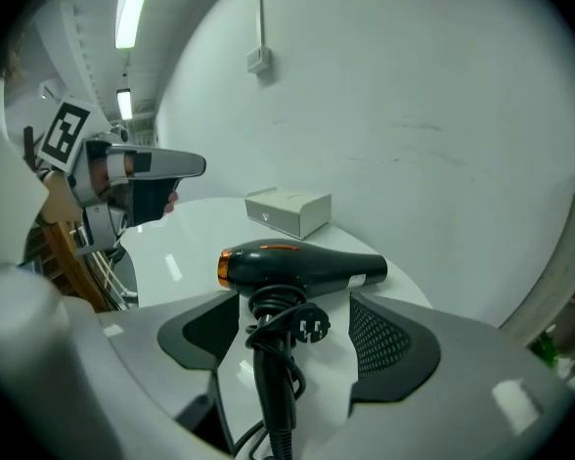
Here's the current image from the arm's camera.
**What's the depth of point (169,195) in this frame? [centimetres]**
14.8 cm

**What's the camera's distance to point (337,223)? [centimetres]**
46.7 cm

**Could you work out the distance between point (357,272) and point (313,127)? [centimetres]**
41.5 cm

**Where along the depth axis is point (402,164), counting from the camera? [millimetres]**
278 mm

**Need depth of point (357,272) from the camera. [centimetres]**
18.2 cm

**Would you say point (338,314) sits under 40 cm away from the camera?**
yep

